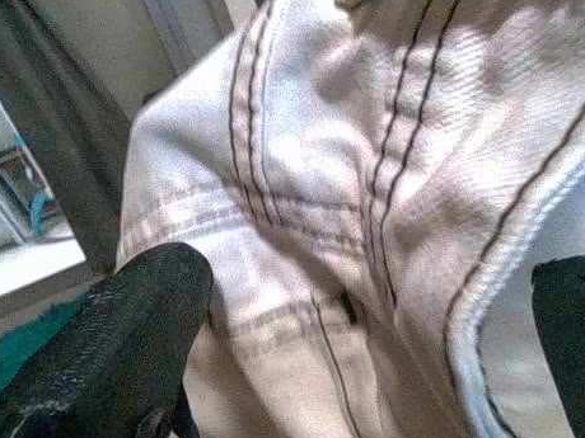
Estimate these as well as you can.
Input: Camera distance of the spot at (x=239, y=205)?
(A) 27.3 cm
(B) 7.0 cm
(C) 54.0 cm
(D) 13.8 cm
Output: (D)
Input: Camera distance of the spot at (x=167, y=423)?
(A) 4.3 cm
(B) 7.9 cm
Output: (B)
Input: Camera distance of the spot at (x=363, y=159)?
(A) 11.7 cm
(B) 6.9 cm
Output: (A)
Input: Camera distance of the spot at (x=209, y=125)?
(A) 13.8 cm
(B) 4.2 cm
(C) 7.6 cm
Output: (A)
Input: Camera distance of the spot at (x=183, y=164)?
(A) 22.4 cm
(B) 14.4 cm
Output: (B)
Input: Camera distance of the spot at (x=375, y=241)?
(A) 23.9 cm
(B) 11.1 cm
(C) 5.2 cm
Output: (B)
